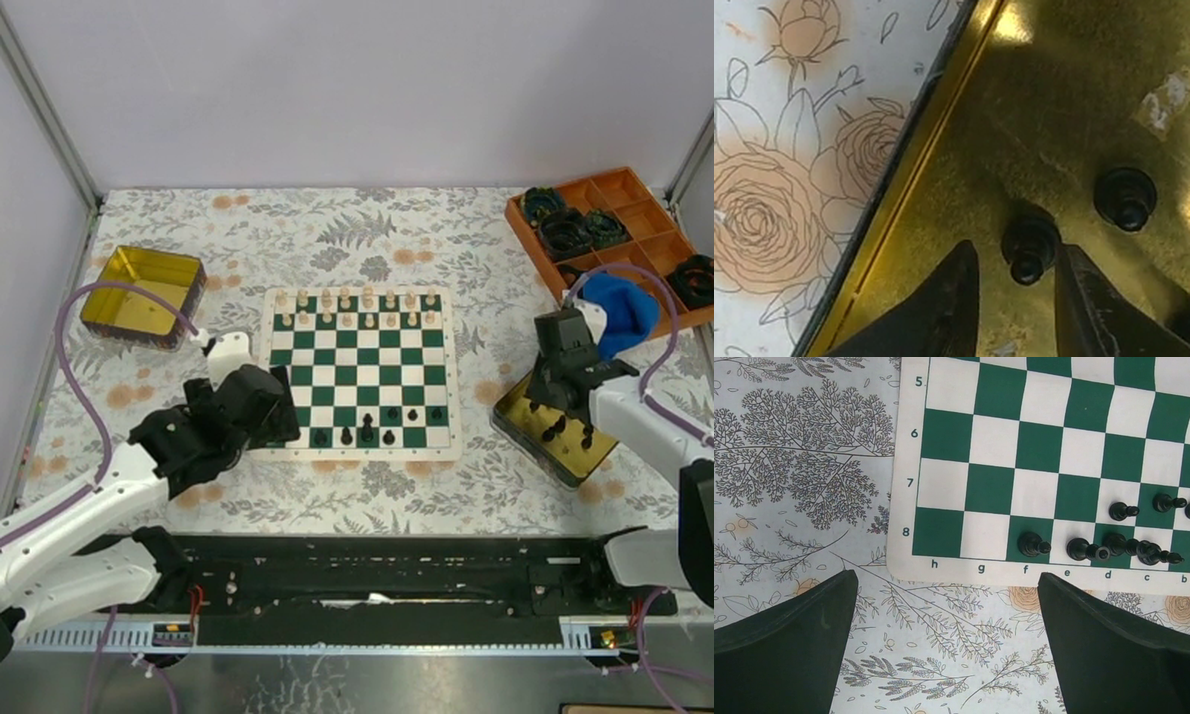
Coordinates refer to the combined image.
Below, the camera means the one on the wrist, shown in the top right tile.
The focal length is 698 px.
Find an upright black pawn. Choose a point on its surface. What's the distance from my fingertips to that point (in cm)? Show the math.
Where the fingertips would meet: pixel (1017, 259), depth ≈ 14.9 cm
Upright black pawn: pixel (1028, 243), depth ≈ 17.9 cm
Ahead = object depth − fingertip depth = 17.9 − 14.9 = 3.0 cm
Right of the fingertips ≈ 0.3 cm
Down from the fingertips ≈ 0.0 cm
Total distance = √(ahead² + right² + down²) = √(3.0² + 0.3² + 0.0²) = 3.0 cm
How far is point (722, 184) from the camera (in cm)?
19.3
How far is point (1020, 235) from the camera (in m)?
0.18
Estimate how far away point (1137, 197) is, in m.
0.17
